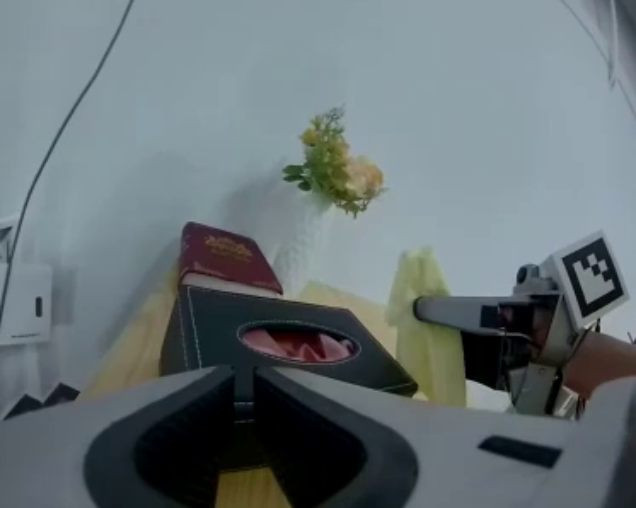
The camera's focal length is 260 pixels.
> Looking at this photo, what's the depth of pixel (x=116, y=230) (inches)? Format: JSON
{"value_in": 19.1}
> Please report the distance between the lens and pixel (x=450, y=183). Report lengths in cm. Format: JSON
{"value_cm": 66.5}
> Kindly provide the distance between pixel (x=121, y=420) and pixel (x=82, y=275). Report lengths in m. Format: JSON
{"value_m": 0.699}
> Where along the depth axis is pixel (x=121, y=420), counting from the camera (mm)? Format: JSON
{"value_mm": 52}
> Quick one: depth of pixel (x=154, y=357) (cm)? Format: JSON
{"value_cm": 21.7}
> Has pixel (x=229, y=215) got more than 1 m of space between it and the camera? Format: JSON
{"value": false}
